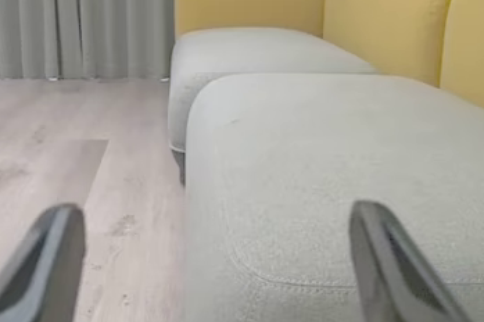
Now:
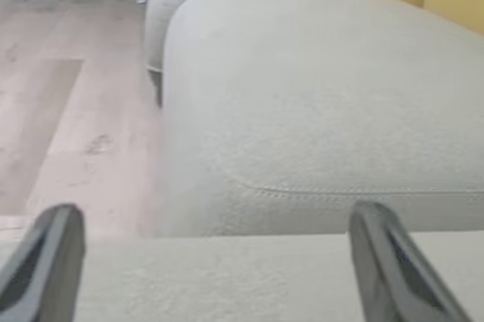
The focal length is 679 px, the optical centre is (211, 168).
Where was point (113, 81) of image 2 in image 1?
[137, 160]
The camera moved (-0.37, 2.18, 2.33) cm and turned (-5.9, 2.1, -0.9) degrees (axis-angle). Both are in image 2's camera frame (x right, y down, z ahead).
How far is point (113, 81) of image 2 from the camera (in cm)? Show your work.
Match in image 1: (137, 160)
Lens distortion: small
With the camera's turn undone = (137, 160) rotated by (5.9, -2.1, 0.9) degrees = (112, 88)
Disparity in y = 88 - 81 = 7 px, too small to triangulate
Estimated depth ~ 206.8 cm
